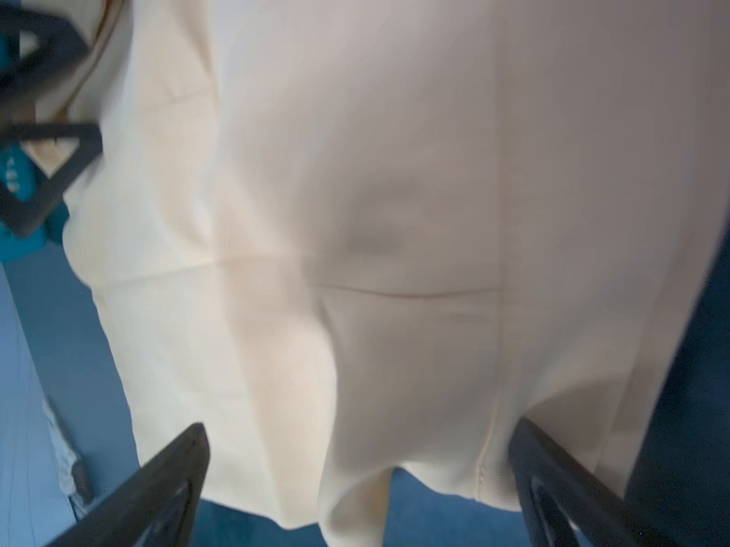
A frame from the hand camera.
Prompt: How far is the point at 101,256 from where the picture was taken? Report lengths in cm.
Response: It's roughly 20.8cm from the lens.

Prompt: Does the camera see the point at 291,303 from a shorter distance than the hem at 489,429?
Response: no

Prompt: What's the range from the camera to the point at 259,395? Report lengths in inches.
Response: It's roughly 6.1in from the lens.

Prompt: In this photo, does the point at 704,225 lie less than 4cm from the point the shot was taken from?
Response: no

